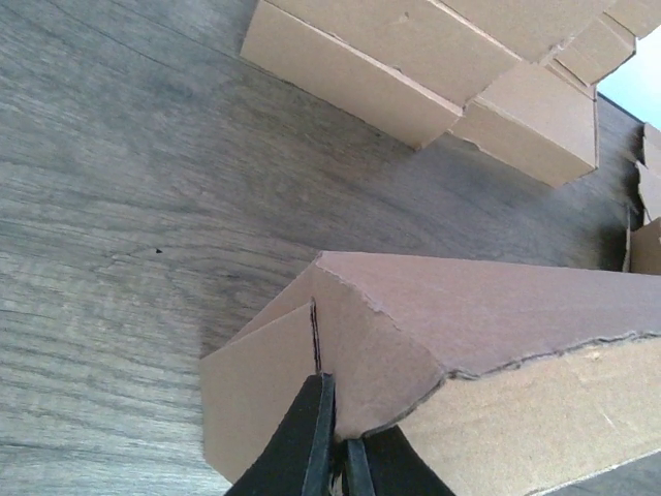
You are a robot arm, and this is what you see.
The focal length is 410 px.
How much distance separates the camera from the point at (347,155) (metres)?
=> 0.35 m.
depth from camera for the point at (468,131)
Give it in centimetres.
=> Close to 41 cm.
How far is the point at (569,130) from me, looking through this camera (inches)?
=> Close to 17 in.
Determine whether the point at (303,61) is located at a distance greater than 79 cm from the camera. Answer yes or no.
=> No.
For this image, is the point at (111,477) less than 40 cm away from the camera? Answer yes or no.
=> Yes.
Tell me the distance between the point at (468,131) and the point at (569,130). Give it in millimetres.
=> approx 112 mm
